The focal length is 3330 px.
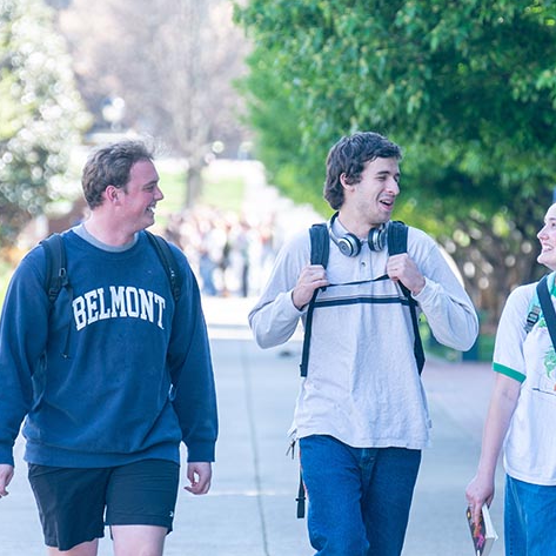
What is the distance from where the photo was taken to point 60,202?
79372 mm

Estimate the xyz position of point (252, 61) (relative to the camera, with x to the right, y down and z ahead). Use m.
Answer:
(-0.36, -3.03, 46.60)

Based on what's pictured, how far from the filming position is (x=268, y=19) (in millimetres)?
23950

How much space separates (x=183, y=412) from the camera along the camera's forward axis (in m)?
10.6

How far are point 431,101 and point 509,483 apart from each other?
38.1ft

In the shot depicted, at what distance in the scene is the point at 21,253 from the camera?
250 feet

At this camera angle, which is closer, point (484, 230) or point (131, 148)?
point (131, 148)

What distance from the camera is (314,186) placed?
170 ft

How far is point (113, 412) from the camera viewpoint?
9937 millimetres

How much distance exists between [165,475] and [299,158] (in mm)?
37090

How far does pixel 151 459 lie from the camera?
10077mm

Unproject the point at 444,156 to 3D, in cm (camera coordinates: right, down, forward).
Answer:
(167, -121, 3322)

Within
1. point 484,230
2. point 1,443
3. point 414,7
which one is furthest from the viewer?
point 484,230

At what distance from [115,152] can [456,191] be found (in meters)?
32.5

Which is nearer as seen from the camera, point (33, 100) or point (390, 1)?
point (390, 1)

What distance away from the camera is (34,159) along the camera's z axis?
7681 cm

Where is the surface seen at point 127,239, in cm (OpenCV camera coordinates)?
(-46, -12, 1025)

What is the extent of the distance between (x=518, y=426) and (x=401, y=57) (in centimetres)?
1139

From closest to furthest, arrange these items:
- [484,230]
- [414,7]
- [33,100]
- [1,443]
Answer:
[1,443] → [414,7] → [484,230] → [33,100]

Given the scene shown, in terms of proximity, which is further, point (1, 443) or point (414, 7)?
point (414, 7)

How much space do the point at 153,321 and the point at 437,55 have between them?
1195 centimetres

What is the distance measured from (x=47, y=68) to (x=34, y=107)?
5.39ft

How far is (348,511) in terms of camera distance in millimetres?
10260
